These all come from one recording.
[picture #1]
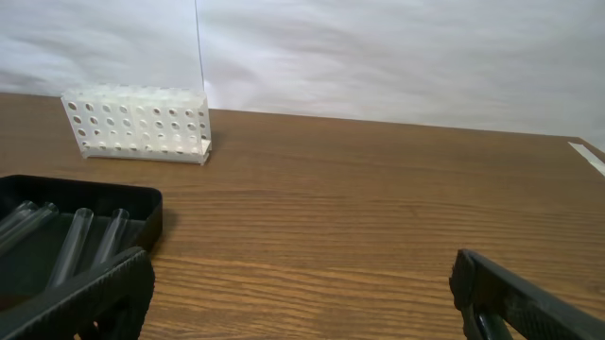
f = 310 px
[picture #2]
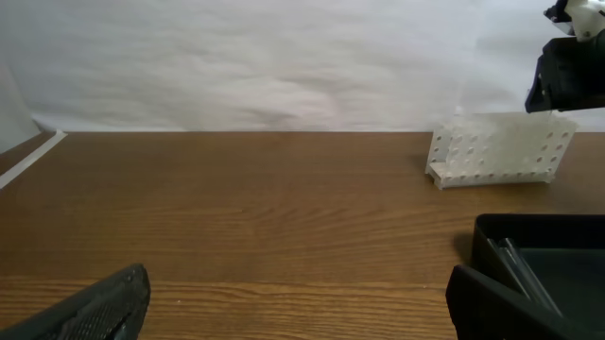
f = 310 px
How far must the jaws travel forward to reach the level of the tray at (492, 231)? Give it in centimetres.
21.0
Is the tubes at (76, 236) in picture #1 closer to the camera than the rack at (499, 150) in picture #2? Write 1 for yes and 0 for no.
1
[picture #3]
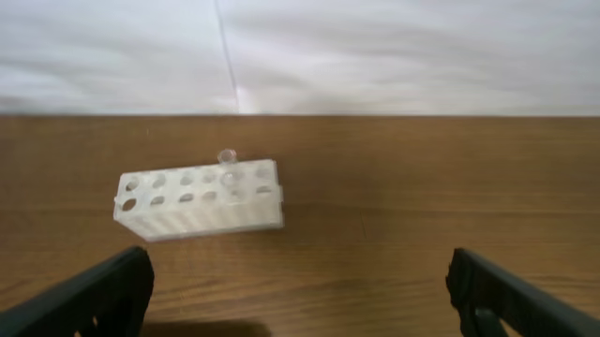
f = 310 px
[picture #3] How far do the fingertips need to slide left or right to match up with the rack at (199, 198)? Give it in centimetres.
left: 11.3
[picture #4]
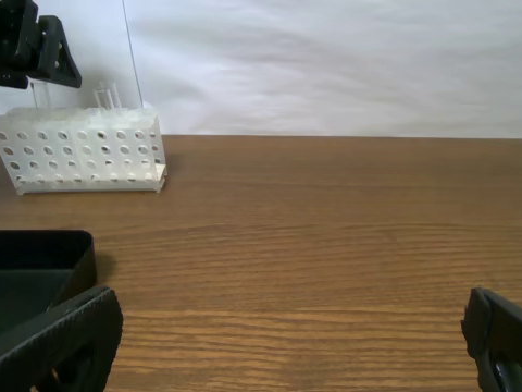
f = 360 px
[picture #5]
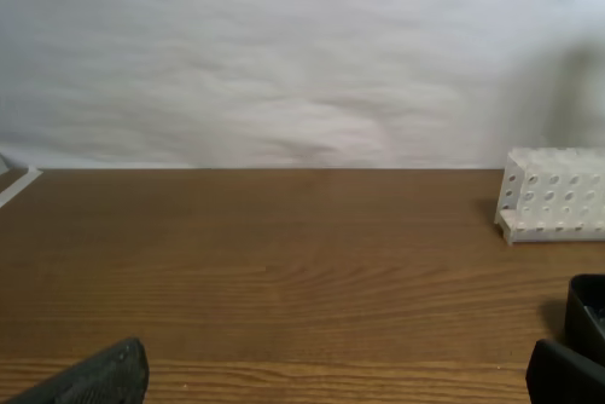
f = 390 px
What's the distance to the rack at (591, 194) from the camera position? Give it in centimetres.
42.6
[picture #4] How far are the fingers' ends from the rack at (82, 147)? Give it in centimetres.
40.9
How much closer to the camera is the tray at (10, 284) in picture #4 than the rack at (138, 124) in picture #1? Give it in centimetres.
11.3
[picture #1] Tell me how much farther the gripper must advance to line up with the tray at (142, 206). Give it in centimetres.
20.4
